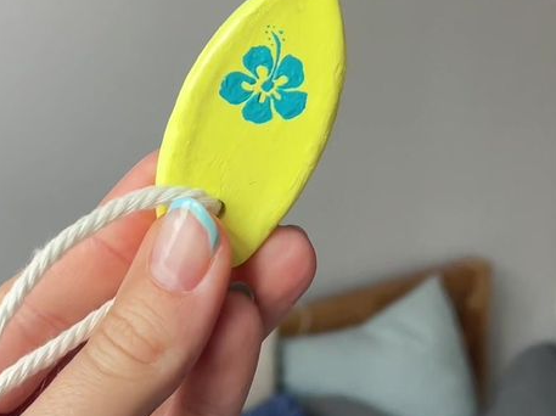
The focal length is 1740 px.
the teal velvet pillow located at 392,363 camera range	3.0 m
